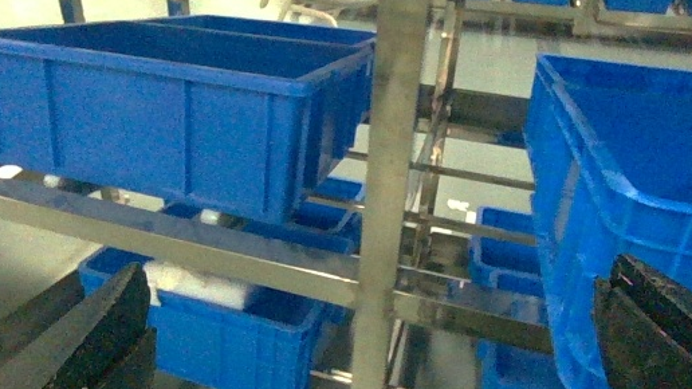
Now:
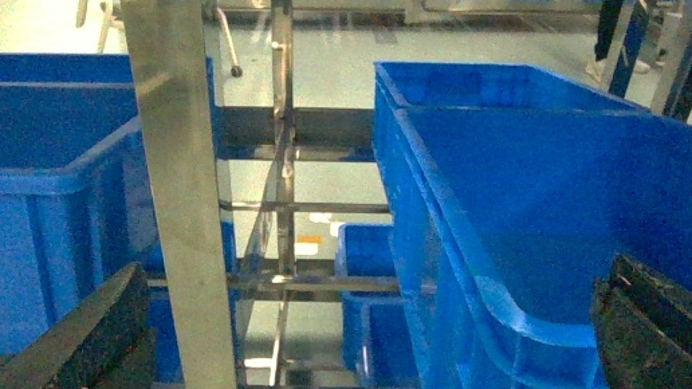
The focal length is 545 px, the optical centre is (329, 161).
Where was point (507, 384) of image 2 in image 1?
[617, 243]
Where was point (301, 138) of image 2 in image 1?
[454, 118]
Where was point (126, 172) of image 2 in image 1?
[327, 98]
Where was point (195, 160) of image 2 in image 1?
[407, 65]
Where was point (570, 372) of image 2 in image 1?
[668, 236]
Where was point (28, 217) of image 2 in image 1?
[267, 111]
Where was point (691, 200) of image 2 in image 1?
out of view
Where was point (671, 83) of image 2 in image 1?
out of view
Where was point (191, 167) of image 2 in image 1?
[404, 69]
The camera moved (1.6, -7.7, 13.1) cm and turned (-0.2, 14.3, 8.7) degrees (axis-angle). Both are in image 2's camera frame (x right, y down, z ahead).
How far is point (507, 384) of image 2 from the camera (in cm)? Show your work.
Match in image 1: (617, 243)
Lens distortion: small
With the camera's turn undone = (617, 243) rotated by (0.2, -14.3, -8.7) degrees = (469, 203)
Shift in y = 203 - 384 = -181 px
Pixels from centre = 203 - 161 = 42 px
Depth = (focal length * move down - pixels from centre * move ahead) / shift = (545 * (-7.7) - 42 * 13.1) / (-181) = (-4196.5 - 550.2) / (-181) = -4746.7 / (-181) = 26.2 cm
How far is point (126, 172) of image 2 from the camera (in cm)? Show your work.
Match in image 1: (327, 98)
Lens distortion: small
With the camera's turn undone = (327, 98) rotated by (0.2, -14.3, -8.7) degrees = (178, 105)
Shift in y = 105 - 172 = -67 px
Pixels from centre = 105 - 161 = -56 px
Depth = (focal length * move down - pixels from centre * move ahead) / shift = (545 * (-7.7) - (-56) * 13.1) / (-67) = (-4196.5 - (-733.6)) / (-67) = -3462.9 / (-67) = 51.7 cm
